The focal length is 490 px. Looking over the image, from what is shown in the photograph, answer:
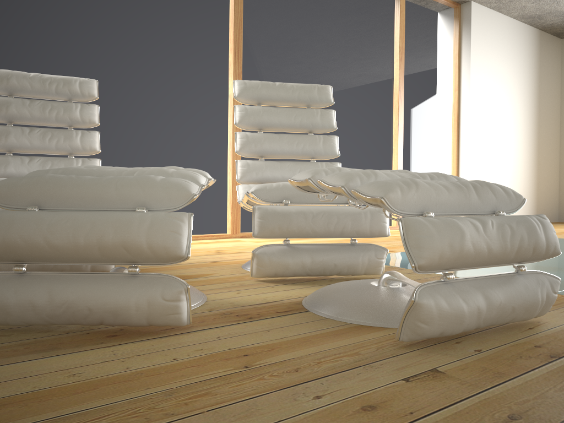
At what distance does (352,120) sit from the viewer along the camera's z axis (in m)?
4.45

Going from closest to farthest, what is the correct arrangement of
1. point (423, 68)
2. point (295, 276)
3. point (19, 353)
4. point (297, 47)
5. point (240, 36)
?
1. point (19, 353)
2. point (295, 276)
3. point (240, 36)
4. point (297, 47)
5. point (423, 68)

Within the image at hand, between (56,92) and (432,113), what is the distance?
380cm

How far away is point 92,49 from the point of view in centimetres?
308

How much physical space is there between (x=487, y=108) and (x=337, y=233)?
4280 mm

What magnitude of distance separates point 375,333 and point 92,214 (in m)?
0.77

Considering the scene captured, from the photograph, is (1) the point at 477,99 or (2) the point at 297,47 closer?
(2) the point at 297,47

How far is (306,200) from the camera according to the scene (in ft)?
6.54

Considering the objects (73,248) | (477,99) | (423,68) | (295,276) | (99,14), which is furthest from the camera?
(477,99)

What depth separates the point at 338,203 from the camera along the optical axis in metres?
2.02

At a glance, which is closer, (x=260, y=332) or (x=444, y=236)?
(x=444, y=236)

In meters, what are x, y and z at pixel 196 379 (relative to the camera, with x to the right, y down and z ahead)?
(-0.16, 0.34, 0.92)

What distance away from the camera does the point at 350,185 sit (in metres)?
1.32

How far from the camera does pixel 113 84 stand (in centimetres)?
316

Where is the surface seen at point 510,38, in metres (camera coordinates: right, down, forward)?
(2.70, -1.87, 5.77)

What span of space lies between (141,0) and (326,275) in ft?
7.76

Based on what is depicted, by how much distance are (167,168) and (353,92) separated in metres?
3.23

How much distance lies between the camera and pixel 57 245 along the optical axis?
1.17m

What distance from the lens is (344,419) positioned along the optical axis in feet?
2.51

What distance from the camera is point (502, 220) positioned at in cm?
125

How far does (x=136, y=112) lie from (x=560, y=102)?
578 cm

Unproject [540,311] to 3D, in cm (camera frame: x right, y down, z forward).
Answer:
(69, 31, 131)

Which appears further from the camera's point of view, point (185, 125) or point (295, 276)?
point (185, 125)
